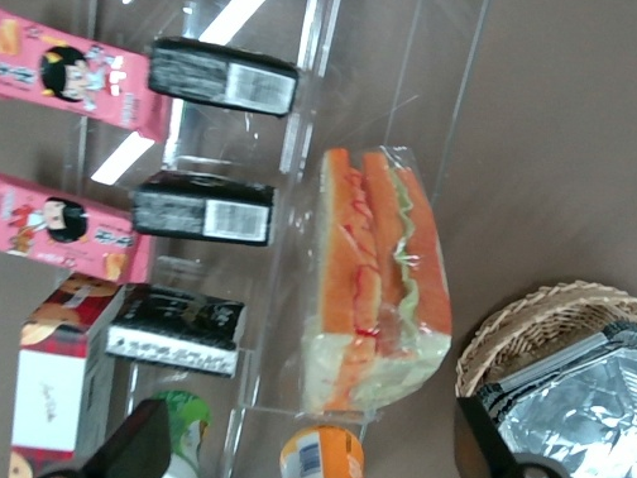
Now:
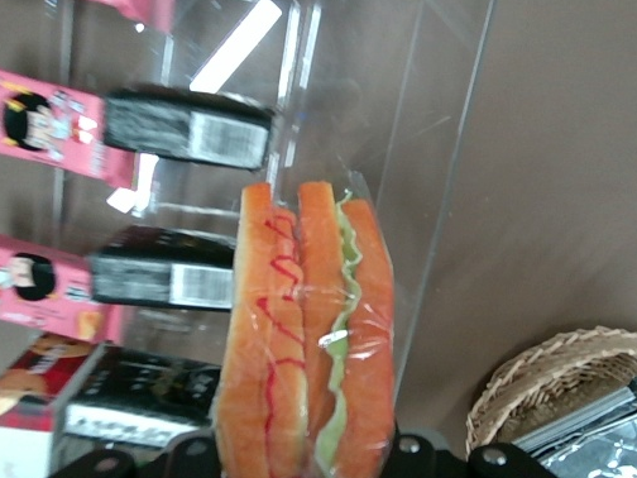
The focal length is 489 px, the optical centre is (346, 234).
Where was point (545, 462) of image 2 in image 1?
[527, 397]
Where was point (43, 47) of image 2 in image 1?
[74, 6]
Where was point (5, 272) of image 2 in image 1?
[39, 215]
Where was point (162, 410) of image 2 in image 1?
[192, 334]
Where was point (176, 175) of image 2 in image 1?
[194, 132]
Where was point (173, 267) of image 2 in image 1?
[207, 202]
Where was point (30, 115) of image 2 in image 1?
[68, 69]
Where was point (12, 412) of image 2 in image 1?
[50, 339]
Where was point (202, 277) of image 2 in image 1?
[232, 212]
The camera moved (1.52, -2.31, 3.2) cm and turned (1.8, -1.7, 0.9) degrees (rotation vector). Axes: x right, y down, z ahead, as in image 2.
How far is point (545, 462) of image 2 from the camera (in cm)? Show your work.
Match in image 1: (527, 397)
Lens distortion: small
Corrected for the turn = (527, 397) rotated by (-1.8, 1.7, -0.9) degrees = (549, 413)
Shift in y = 413 - 462 = -49 px
Pixels from centre = 413 - 234 = 179 px
Depth = (focal length × move down - pixels from centre × move ahead) / shift = (489 × (-2.31) - 179 × 3.2) / (-49) = (-1129.59 - 572.8) / (-49) = -1702.39 / (-49) = 34.7 cm
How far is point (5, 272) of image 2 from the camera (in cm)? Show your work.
Match in image 1: (39, 215)
Lens distortion: small
Corrected for the turn = (39, 215) rotated by (-1.8, 1.7, -0.9) degrees = (59, 235)
Shift in x = 59 - 5 = 54 px
Pixels from centre = 59 - 346 = -287 px
Depth = (focal length × move right - pixels from centre × move ahead) / shift = (489 × 1.52 - (-287) × 3.2) / 54 = (743.28 - (-918.4)) / 54 = 1661.68 / 54 = 30.8 cm
